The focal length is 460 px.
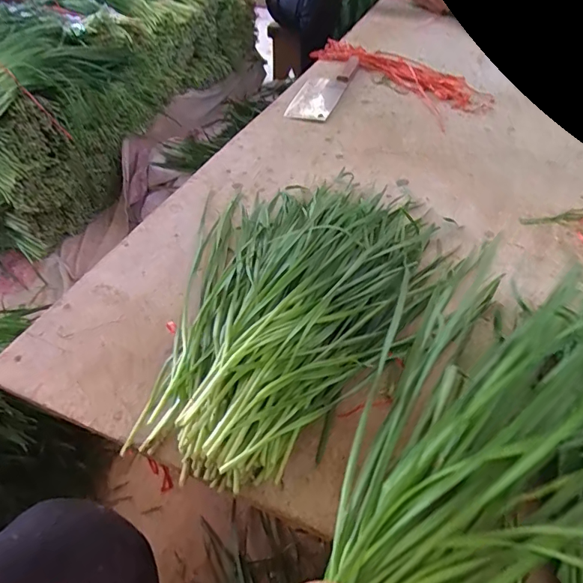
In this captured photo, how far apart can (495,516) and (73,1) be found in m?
1.399

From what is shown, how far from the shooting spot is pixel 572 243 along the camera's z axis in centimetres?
60.8

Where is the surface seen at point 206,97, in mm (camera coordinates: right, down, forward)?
(-271, -617, 1469)

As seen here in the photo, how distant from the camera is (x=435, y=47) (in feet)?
3.551

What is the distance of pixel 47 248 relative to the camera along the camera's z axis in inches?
46.87

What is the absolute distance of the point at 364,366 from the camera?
43.9 centimetres

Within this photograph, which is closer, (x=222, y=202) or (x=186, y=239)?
(x=186, y=239)

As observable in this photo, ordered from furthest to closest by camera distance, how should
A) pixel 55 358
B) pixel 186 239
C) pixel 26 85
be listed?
pixel 26 85, pixel 186 239, pixel 55 358

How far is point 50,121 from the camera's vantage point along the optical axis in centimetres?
105.7

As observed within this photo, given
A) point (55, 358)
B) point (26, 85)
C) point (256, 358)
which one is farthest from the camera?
point (26, 85)

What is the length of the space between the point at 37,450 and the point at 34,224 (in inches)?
27.44

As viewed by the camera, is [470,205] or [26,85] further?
[26,85]

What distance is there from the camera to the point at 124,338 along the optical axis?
518 millimetres

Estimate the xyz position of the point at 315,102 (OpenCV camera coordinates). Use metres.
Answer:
(0.046, -0.367, 0.896)

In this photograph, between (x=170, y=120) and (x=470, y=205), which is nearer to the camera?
(x=470, y=205)

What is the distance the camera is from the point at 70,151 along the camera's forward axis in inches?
45.24

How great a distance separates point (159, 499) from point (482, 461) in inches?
24.46

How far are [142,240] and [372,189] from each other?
1.102 feet

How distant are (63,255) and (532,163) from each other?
42.82 inches

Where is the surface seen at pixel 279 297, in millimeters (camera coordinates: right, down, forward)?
(-12, 6, 454)

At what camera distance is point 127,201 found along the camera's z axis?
1.262m

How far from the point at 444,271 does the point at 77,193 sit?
102.6 cm

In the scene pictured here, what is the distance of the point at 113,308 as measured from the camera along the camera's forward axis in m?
0.550
